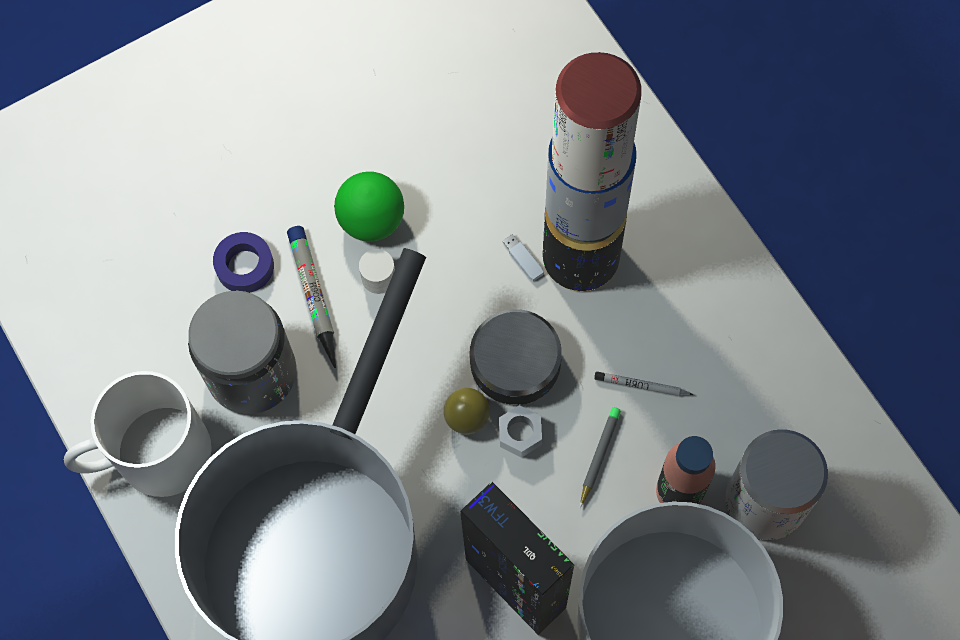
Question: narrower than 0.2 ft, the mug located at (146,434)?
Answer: no

